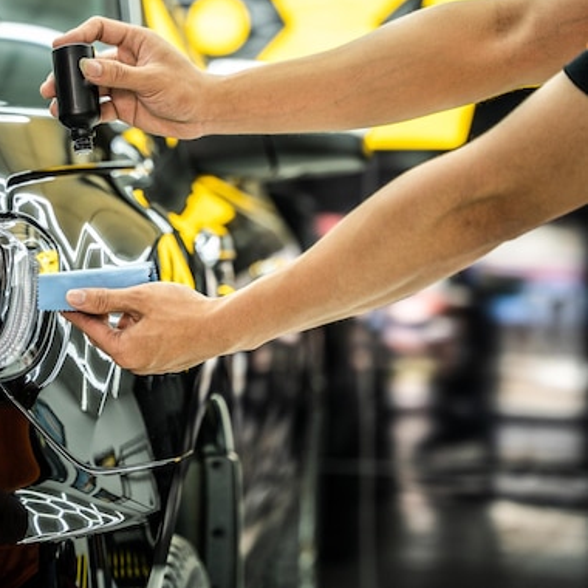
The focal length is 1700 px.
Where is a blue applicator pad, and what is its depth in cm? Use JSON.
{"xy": [88, 280], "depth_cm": 134.0}
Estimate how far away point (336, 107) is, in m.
1.579
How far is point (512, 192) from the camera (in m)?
1.389
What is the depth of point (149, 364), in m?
1.378
